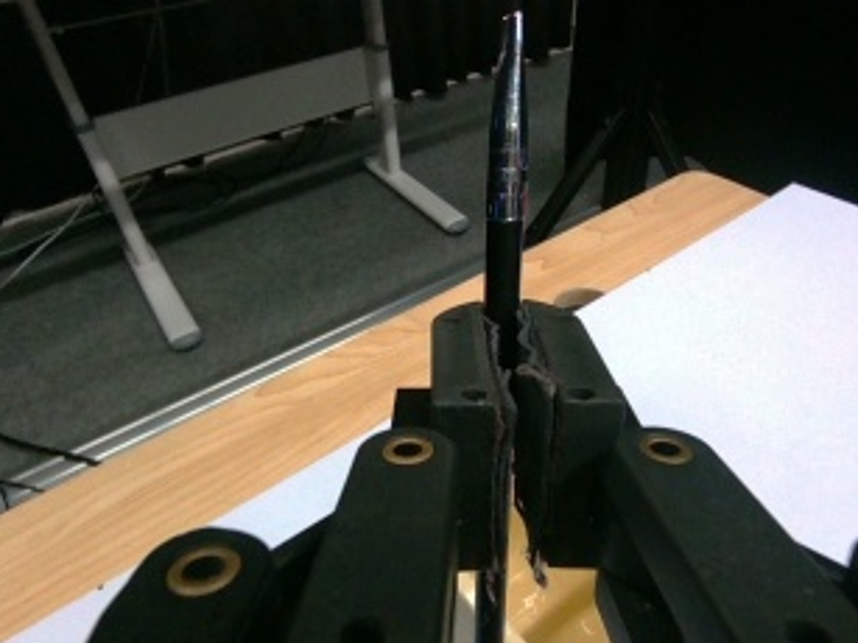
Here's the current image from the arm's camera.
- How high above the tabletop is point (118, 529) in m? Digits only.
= 0.000
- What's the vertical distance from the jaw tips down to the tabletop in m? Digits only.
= 0.200
